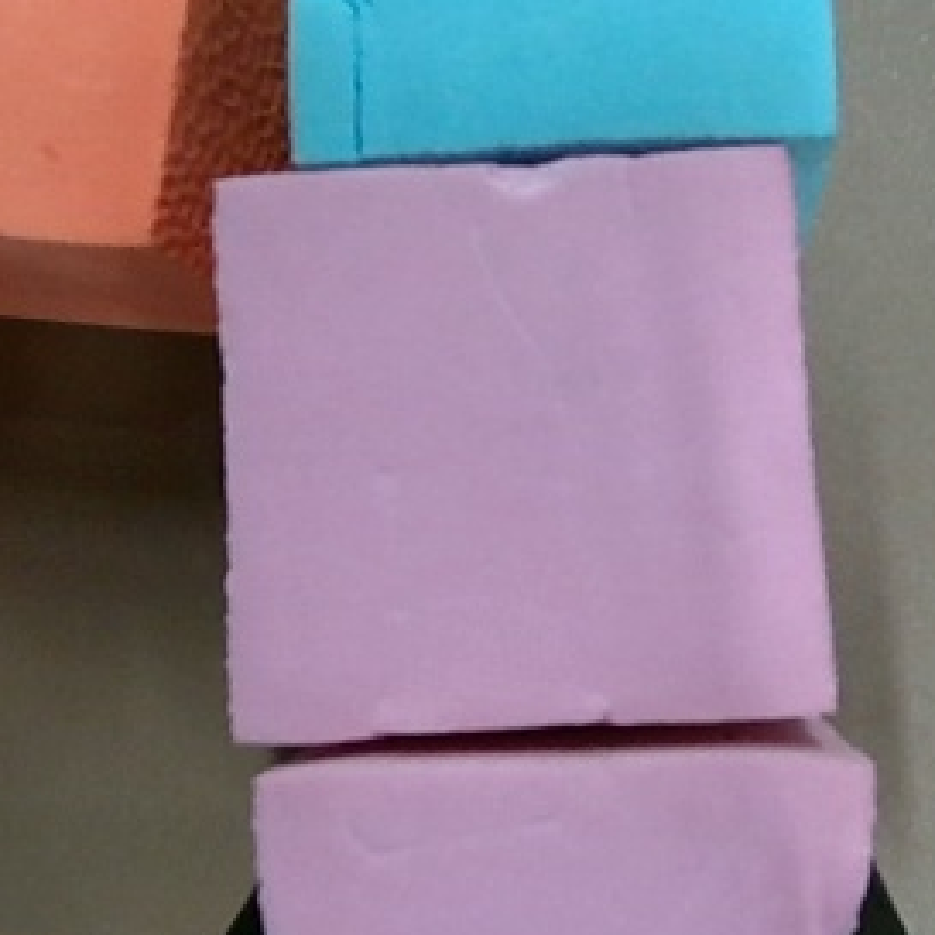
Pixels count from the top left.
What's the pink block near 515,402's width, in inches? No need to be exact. 2 inches
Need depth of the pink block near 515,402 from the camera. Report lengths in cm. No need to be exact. Close to 14 centimeters.
